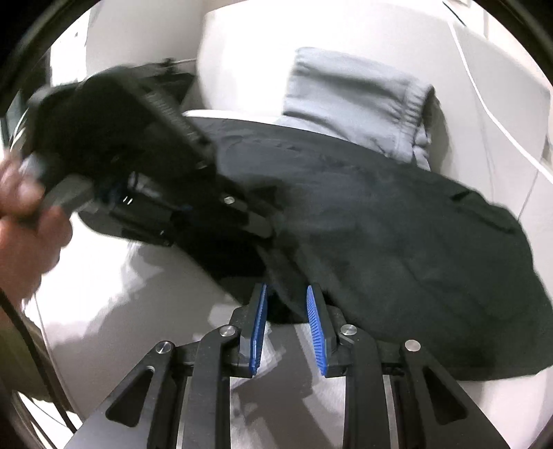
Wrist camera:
### Could you figure out which of the surface at (x=413, y=316) and the light grey garment at pixel (x=356, y=100) is farther away? Reply in plain English.
The light grey garment at pixel (x=356, y=100).

### Could you estimate how far the surface at (x=451, y=141) is from the camera? Reply in plain English.
Maybe 319 mm.

### I need to know which of the surface at (x=183, y=355) and the surface at (x=134, y=351) is farther from the camera. Reply in plain English.
The surface at (x=134, y=351) sits farther back.

### Let me know the depth of the surface at (x=337, y=174). Reply in plain English.
It's 245 mm away.

